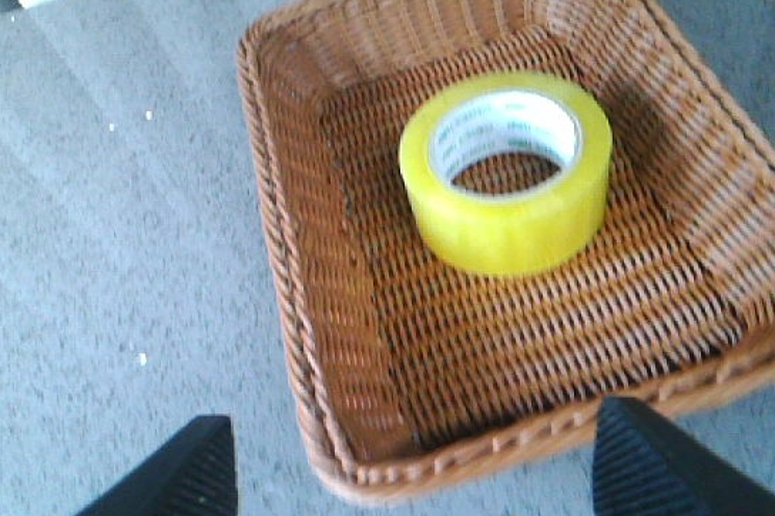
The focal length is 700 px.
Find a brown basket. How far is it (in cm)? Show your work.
Position in the image: (436, 375)
Edges: (274, 271), (754, 126)
Apparent size = √((754 - 274)² + (271 - 126)²) = 501 px
Actual size ≈ 23.7 cm
Distance from the camera = focal length × actual size / apparent size = 700 × 23.7 / 501 = 33.1 cm
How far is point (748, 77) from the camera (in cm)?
43.5
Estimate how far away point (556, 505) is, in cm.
31.5
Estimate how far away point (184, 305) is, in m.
0.413
